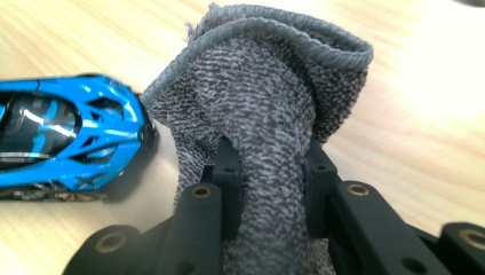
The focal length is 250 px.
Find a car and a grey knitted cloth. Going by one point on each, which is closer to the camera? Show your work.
Car: at (79, 134), depth ≈ 11.4 cm
Grey knitted cloth: at (260, 85), depth ≈ 7.7 cm
Depths: 7.7 < 11.4
Closer: grey knitted cloth
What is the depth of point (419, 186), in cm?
12.5
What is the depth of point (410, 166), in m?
0.13
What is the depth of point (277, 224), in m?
0.07
